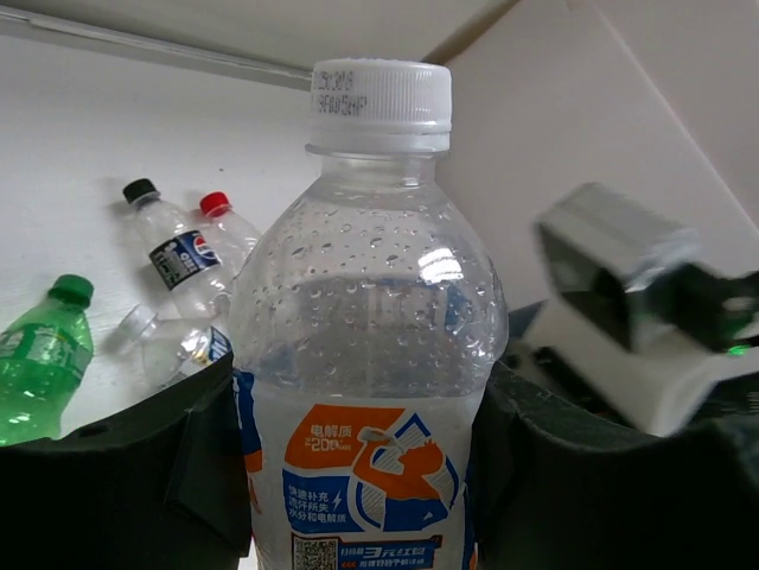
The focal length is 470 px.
For the blue-and-white label at <180, 258>, the width is 5.2 cm.
The blue-and-white label at <180, 258> and the bottle at <370, 325> sit about 40.3 cm from each other.
